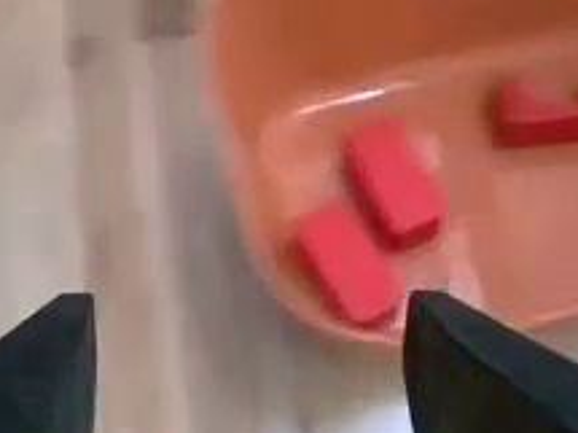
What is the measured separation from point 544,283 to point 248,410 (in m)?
0.158

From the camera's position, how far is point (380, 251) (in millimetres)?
456

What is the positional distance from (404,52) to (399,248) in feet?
0.357

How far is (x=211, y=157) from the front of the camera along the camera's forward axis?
48.0 cm

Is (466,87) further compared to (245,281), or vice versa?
(466,87)

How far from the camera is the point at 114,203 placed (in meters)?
0.470

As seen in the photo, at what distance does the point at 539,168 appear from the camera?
0.474 m

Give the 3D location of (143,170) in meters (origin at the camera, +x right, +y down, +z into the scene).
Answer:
(-0.082, -0.026, 0.477)

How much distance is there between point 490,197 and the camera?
469 mm

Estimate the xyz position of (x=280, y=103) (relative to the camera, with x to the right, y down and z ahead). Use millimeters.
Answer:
(-6, -62, 475)

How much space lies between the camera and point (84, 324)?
94mm

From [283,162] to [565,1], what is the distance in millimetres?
170

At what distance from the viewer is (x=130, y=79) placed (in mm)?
499

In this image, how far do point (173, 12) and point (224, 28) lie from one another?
0.137 metres

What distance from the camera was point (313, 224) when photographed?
1.417ft

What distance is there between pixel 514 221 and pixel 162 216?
182mm

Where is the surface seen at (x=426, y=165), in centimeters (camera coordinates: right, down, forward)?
(7.0, -2.8, 47.4)

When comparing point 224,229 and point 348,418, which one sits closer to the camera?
point 348,418

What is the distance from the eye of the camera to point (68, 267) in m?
0.456

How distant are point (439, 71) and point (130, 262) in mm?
199
